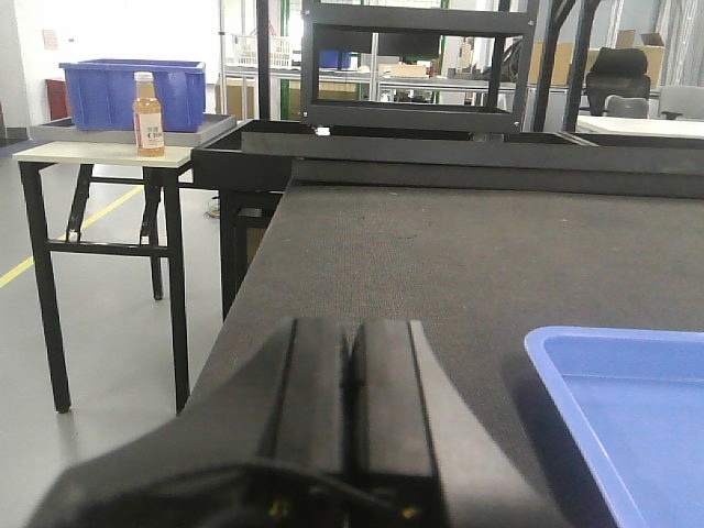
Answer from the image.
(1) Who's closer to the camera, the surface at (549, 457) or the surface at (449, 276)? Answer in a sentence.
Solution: Of the surface at (549, 457) and the surface at (449, 276), nearest the camera position is the surface at (549, 457).
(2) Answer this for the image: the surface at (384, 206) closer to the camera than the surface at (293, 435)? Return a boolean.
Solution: False
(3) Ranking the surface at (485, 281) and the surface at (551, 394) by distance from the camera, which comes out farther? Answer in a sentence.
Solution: Of the surface at (485, 281) and the surface at (551, 394), the more remote from the camera is the surface at (485, 281).
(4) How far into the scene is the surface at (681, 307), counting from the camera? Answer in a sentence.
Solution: Looking through the camera, the surface at (681, 307) is about 54.0 centimetres away.
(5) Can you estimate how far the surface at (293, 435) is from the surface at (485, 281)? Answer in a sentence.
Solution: Going straight from the surface at (485, 281) to the surface at (293, 435) covers 53.7 centimetres.
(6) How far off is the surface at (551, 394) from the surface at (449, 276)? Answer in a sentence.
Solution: As the crow flies, the surface at (449, 276) to the surface at (551, 394) is 26.6 centimetres.
